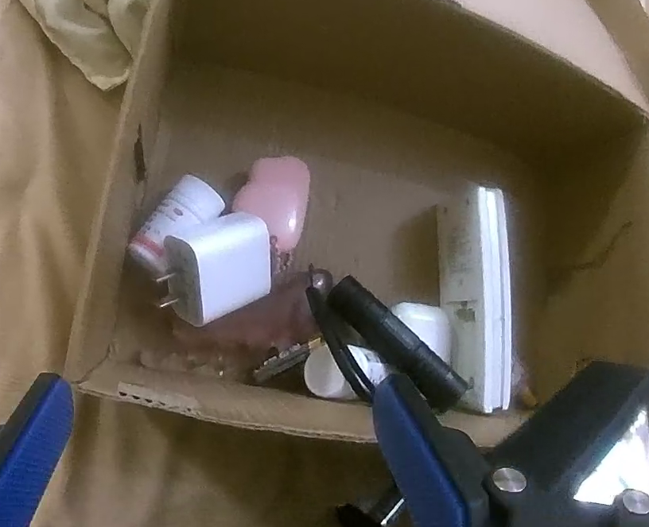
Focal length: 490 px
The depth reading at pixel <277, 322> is 9.6 in.
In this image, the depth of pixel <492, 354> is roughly 9.8 in.
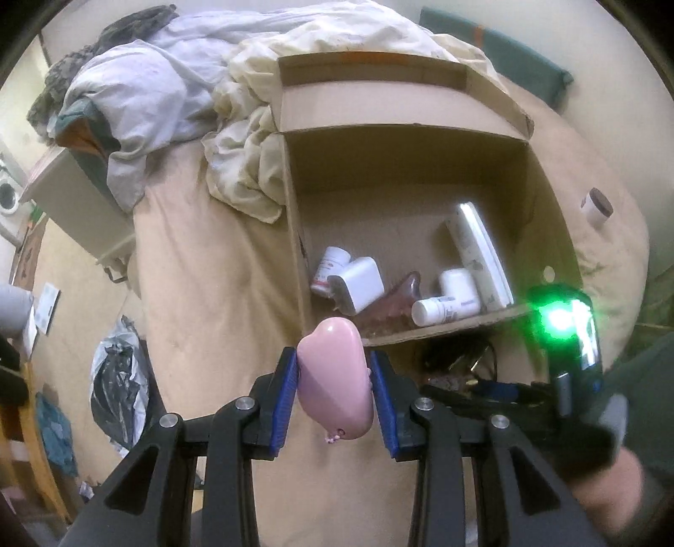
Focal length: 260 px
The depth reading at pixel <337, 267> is 9.6 in.
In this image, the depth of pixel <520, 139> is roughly 8.0 in.
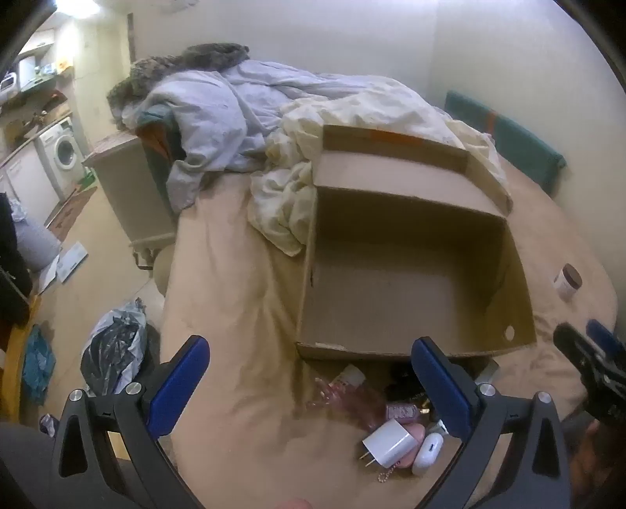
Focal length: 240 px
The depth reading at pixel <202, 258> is 14.2 in.
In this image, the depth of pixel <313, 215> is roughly 9.9 in.
